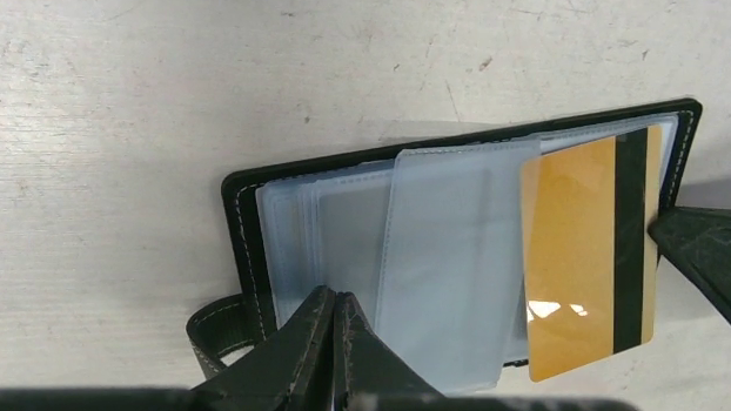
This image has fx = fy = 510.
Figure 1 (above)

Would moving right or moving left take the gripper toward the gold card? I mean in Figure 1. Right.
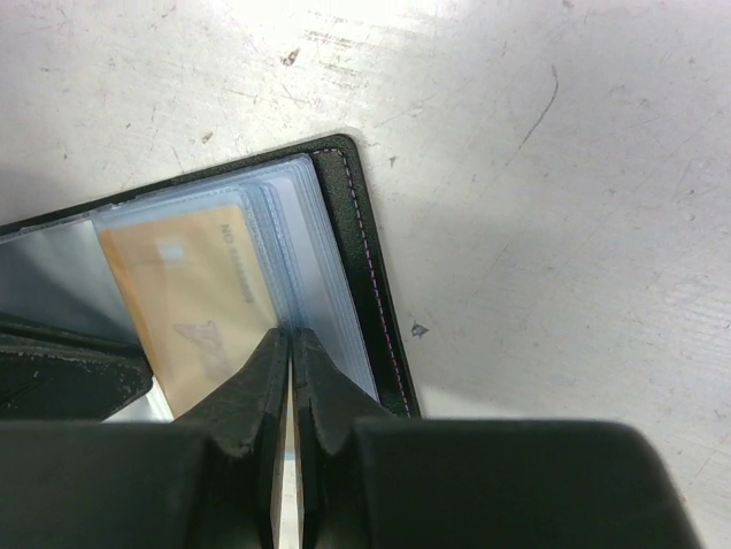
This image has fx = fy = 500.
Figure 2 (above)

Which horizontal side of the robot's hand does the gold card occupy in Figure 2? Left.
